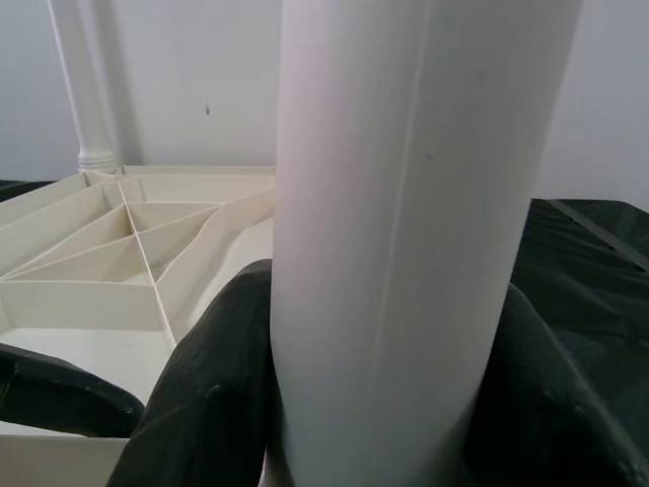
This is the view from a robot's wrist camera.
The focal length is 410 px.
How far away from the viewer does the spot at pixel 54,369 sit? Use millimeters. 153
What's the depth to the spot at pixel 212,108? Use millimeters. 587
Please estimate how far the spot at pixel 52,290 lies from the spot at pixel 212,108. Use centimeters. 38.6
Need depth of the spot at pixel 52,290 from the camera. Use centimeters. 27.0
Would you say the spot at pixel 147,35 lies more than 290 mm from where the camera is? yes
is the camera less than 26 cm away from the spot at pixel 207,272 no
